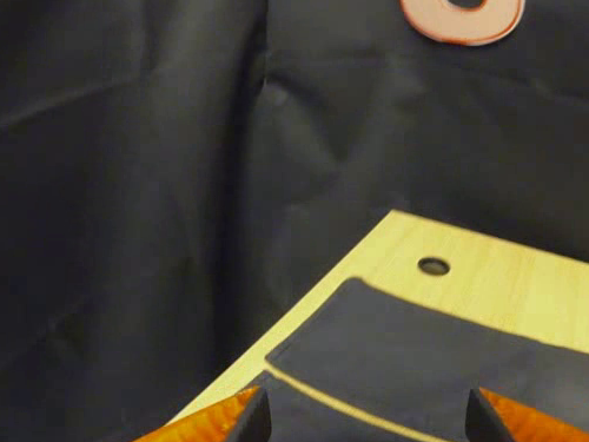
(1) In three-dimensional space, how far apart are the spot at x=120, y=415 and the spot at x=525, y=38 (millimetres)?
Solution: Measured in 3D, the distance from the spot at x=120, y=415 to the spot at x=525, y=38 is 1315 millimetres.
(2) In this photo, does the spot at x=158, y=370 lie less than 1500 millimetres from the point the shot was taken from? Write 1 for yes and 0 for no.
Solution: 1
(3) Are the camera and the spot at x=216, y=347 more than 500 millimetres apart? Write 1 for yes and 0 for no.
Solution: 1
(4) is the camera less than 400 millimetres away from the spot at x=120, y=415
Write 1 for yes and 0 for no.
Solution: 0
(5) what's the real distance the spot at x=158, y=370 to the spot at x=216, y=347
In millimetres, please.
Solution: The distance separating the spot at x=158, y=370 and the spot at x=216, y=347 is roughly 184 millimetres.
